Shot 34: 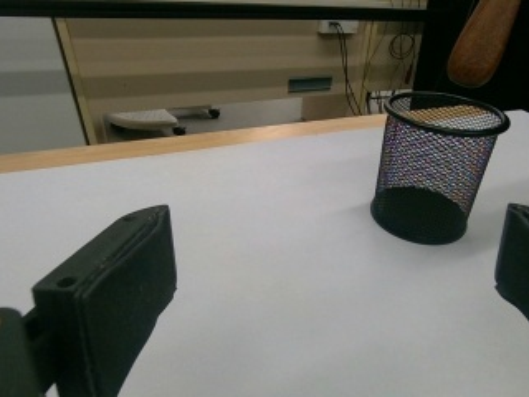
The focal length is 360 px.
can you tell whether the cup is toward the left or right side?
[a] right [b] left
a
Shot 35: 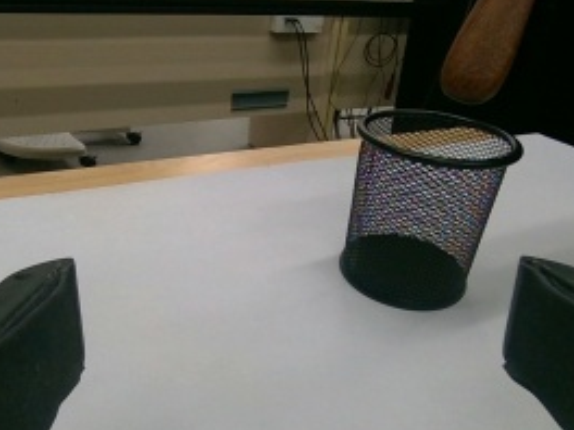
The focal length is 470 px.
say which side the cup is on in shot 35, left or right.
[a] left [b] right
b
